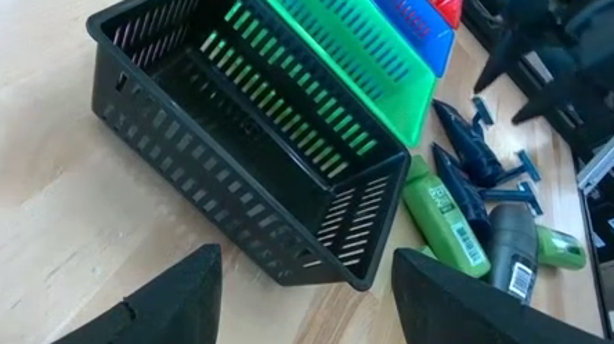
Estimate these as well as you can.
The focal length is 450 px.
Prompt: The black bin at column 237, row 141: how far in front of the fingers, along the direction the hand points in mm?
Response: 168 mm along the approach axis.

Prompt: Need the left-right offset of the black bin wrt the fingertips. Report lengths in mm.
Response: 29 mm to the left, approximately.

